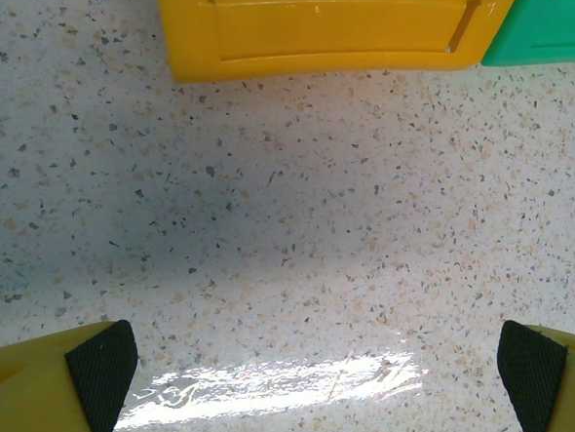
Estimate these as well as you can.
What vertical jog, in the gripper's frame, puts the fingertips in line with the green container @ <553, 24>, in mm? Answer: Go 69 mm up.
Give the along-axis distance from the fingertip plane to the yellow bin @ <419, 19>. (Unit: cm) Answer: Around 8.1 cm forward.
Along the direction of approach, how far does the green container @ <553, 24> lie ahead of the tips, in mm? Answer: 99 mm in the pointing direction.
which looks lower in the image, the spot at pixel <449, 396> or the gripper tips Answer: The spot at pixel <449, 396> is lower in the image.
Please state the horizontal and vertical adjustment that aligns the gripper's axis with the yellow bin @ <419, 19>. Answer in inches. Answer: It's 1.4 in to the right and 2.8 in up.
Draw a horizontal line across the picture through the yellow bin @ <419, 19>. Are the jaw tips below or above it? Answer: The jaw tips appear below the yellow bin @ <419, 19> in the picture.
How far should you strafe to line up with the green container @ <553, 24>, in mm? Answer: Close to 92 mm to the right.
